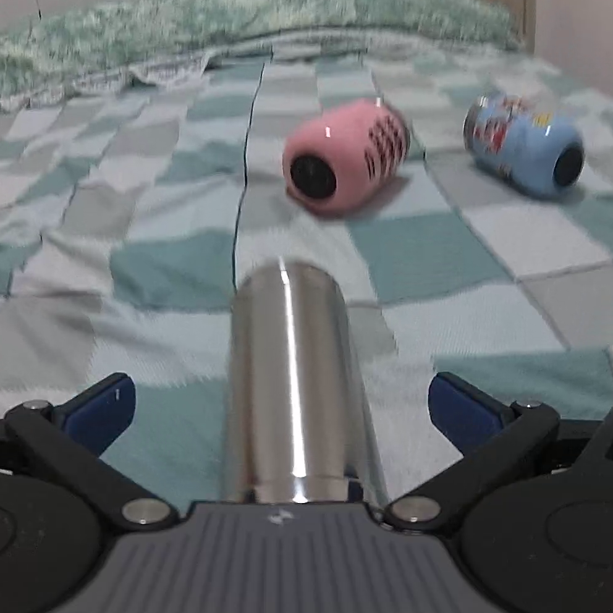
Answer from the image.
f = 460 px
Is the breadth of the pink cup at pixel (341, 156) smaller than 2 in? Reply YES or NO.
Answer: NO
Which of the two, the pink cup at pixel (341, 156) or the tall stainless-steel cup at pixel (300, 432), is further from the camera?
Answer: the pink cup
